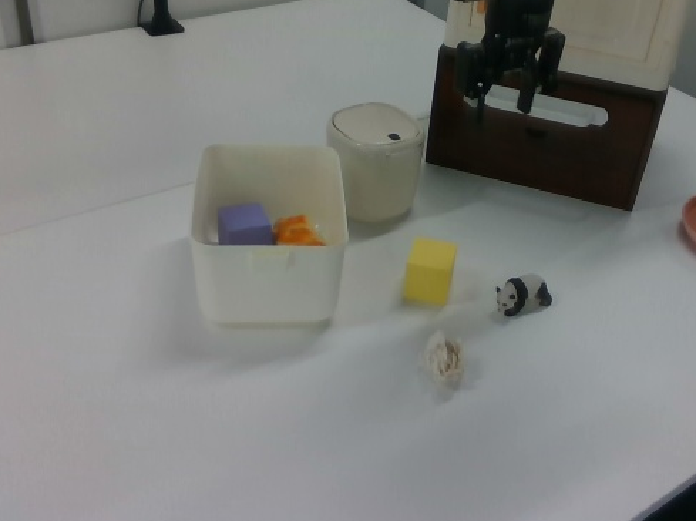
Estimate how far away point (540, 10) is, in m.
0.956
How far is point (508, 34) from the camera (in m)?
0.970
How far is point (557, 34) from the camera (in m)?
1.035
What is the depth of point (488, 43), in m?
0.993
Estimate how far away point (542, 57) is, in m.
1.064
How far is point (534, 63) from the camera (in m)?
1.026
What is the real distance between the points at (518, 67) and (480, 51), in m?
0.062
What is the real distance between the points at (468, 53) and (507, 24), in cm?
5.3
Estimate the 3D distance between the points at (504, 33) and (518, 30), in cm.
1.7
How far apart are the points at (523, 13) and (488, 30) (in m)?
0.049
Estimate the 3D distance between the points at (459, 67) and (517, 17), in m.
0.089
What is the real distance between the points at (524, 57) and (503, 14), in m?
0.076
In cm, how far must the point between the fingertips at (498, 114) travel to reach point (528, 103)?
4.0
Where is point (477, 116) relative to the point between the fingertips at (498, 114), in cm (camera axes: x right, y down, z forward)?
-2.9, 0.5, -3.4
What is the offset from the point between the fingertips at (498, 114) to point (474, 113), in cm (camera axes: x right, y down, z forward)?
-3.3, 0.2, -3.3
